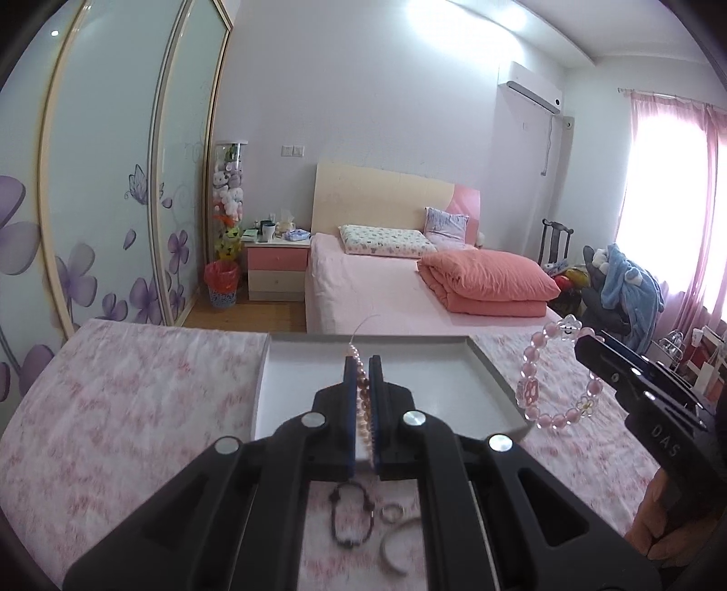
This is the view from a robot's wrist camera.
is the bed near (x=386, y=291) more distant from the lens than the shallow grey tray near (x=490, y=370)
yes
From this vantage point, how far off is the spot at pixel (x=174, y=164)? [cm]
122.8cm
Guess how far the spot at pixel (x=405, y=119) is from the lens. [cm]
195.6cm
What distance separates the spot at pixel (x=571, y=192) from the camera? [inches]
89.9in
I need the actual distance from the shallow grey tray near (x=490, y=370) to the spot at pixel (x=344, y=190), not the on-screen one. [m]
1.949m
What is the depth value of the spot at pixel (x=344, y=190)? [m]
2.063m
